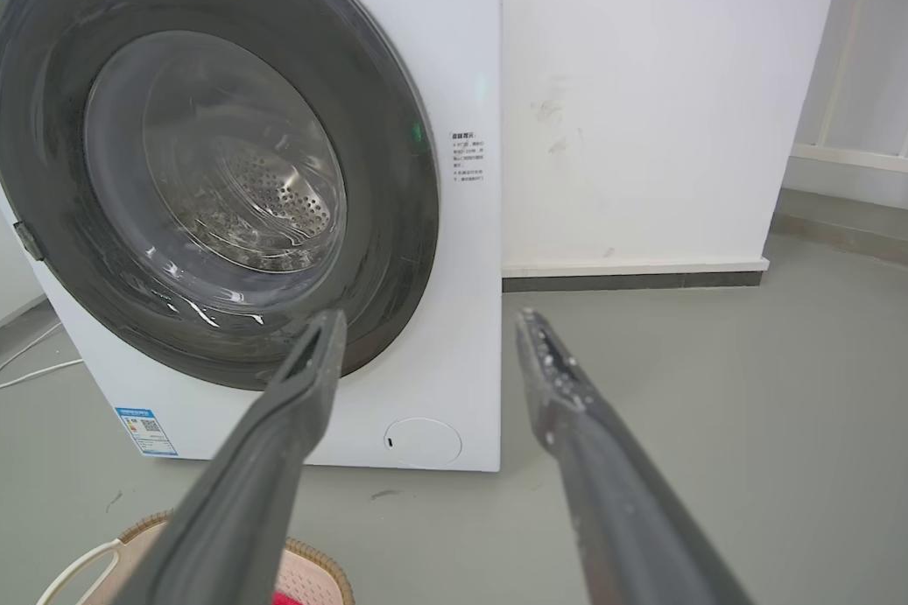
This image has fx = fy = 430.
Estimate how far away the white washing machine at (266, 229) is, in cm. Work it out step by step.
Physical size: about 55.3 cm
Endpoints: (16, 229), (499, 229)
Apparent size = 499 - 16 = 483 px
Distance = focal length * physical size / apparent size = 430 * 55.3 / 483 = 49.2 cm
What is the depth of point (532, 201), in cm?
104.0
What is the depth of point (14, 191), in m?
0.465
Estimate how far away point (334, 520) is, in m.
0.647
